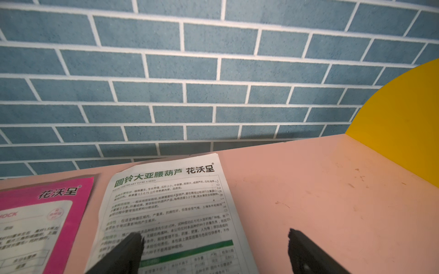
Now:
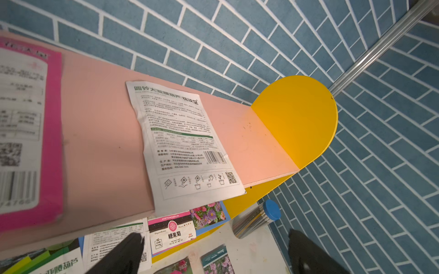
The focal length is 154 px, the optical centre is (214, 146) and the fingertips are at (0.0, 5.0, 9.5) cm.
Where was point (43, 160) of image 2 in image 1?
out of view
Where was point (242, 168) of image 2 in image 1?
out of view
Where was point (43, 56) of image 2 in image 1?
[72, 193]
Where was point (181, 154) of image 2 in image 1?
out of view
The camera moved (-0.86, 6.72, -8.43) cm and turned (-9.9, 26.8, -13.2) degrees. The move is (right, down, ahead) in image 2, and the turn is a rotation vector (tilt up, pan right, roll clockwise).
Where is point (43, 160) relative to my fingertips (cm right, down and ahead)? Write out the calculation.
Match in image 1: out of view, so can't triangulate
Depth by eye ≈ 10.1 cm
Right of the camera = (x - centre x) × depth / focal length = (43 - 214) × 10.1 / 154 = -11.2 cm
Down from the camera = (y - centre y) × depth / focal length = (160 - 146) × 10.1 / 154 = 0.9 cm
Offset = (right, down, depth) - fingertips = (-11.2, 0.9, 10.1) - (0.0, 5.0, 9.5) = (-11.2, -4.1, 0.6) cm
Is that point where the fingertips would close? no
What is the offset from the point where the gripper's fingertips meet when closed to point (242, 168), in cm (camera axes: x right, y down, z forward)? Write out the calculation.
Match in image 1: out of view, so can't triangulate
Depth by eye ≈ 22.6 cm
Right of the camera ≈ 4.1 cm
Down from the camera ≈ 3.0 cm
Offset = (right, down, depth) - fingertips = (4.1, 3.0, 22.6) - (0.0, 5.0, 9.5) = (4.1, -2.0, 13.1) cm
Is that point where the fingertips would close? no
